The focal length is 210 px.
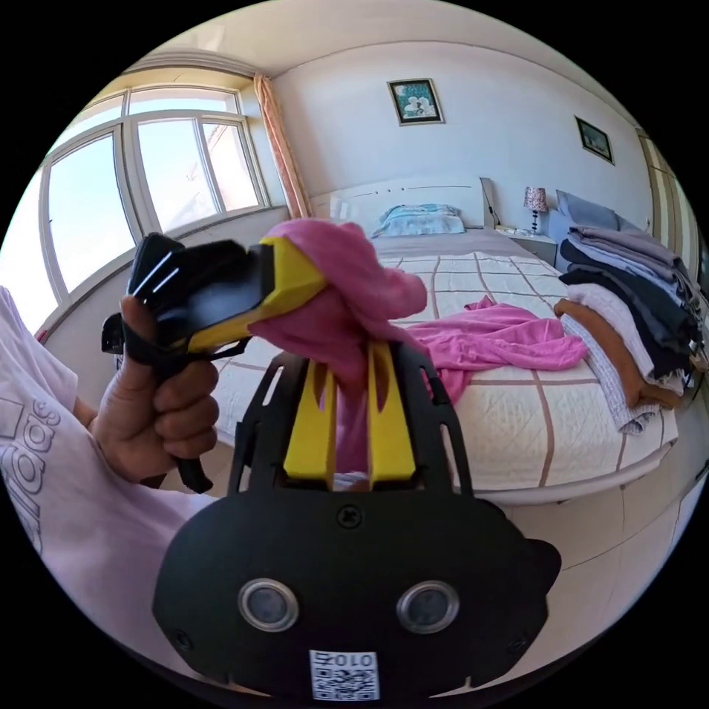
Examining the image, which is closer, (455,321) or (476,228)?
(455,321)

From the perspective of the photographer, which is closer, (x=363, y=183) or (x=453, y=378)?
(x=453, y=378)

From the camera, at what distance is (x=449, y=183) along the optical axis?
143.8cm

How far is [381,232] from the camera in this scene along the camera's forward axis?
1584mm

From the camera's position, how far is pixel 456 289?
1.902 feet

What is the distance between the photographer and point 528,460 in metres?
0.208

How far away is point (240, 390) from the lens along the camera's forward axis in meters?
0.419

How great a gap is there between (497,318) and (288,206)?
2183mm

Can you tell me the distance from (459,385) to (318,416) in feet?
0.964

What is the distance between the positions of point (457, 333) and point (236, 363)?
21.00 inches

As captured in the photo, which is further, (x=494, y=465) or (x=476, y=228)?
(x=476, y=228)

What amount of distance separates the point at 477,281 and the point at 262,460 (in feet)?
2.508

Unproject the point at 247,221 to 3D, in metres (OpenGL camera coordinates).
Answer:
(-0.912, 1.141, -1.435)

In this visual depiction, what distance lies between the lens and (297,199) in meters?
1.699

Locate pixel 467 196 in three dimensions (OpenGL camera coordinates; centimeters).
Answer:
(105.0, 148.4, -144.4)

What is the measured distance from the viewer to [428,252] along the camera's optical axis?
97.9cm

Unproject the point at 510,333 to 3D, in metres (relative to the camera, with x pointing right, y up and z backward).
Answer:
(0.304, 0.042, -0.338)

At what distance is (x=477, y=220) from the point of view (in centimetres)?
152.2

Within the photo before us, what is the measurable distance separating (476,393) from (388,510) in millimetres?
309

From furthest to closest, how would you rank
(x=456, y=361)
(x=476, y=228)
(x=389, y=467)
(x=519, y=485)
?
1. (x=476, y=228)
2. (x=456, y=361)
3. (x=519, y=485)
4. (x=389, y=467)

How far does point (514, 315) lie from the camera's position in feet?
1.243

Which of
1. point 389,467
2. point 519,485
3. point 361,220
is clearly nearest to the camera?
point 389,467

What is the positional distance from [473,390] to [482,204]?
211.3 centimetres
